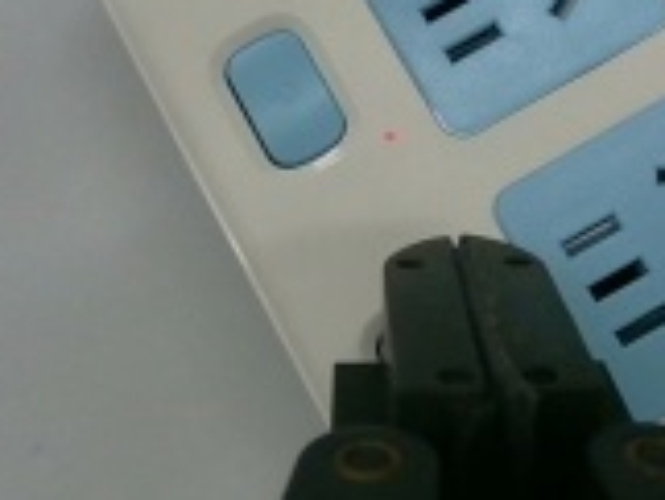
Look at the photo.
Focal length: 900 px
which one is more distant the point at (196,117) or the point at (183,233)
The more distant is the point at (183,233).
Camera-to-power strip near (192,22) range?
Roughly 12 centimeters.
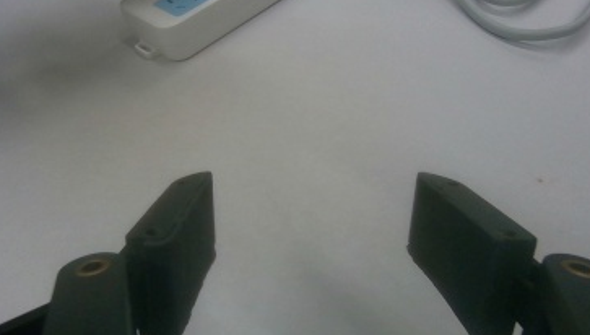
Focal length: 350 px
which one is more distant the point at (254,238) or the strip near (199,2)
The more distant is the strip near (199,2).
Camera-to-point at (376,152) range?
Roughly 19 centimeters.
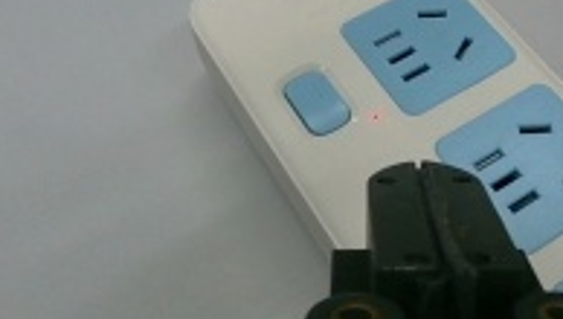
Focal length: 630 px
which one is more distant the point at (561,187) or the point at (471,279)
The more distant is the point at (561,187).
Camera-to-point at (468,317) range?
Roughly 7 centimeters.
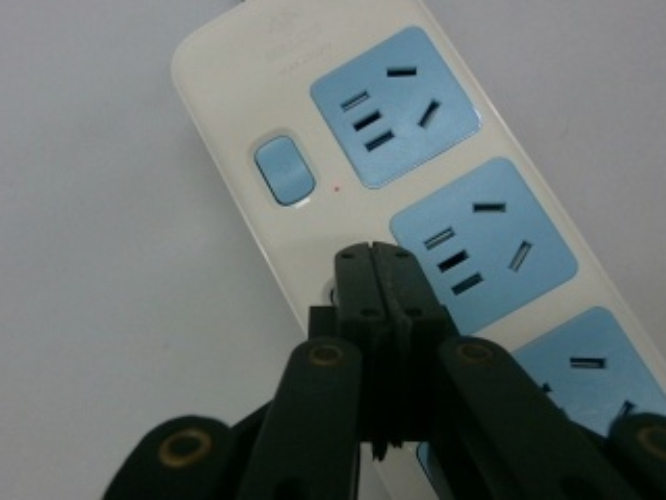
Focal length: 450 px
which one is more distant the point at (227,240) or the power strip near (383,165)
The more distant is the point at (227,240).
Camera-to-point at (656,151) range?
Roughly 14 centimeters.
